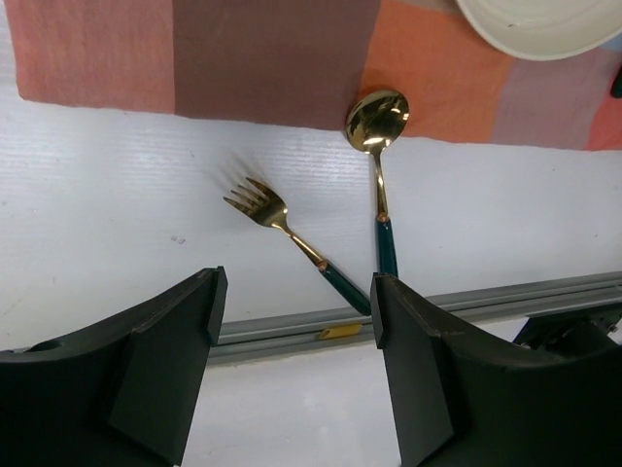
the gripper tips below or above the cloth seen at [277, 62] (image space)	Below
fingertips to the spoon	12.4 cm
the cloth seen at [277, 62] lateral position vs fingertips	1.3 cm left
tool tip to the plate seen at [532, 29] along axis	16.2 cm
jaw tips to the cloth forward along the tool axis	11.5 cm
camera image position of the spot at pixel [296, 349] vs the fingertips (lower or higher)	Lower
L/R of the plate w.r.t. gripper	Right
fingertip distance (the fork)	11.0 cm
